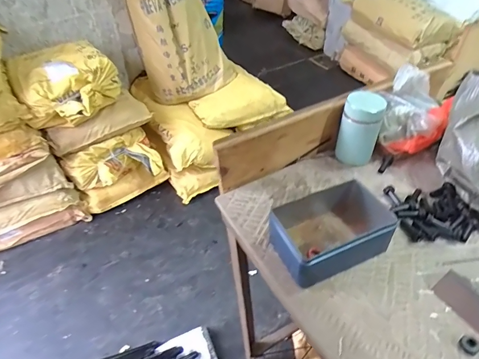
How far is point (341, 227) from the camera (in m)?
0.43
